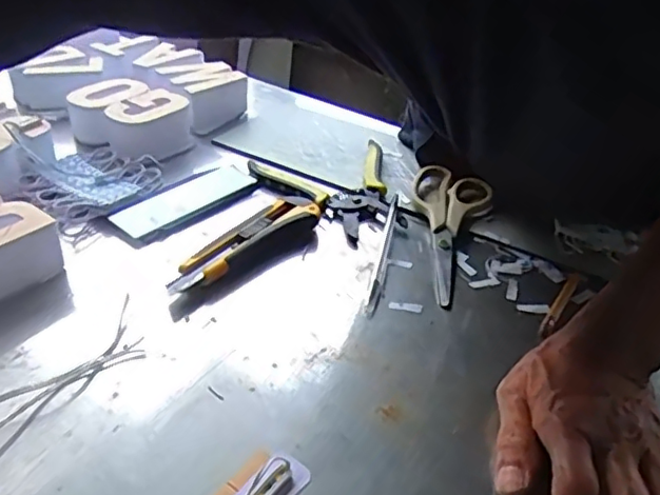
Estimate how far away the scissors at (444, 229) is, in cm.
55.1
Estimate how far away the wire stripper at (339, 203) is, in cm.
59.6
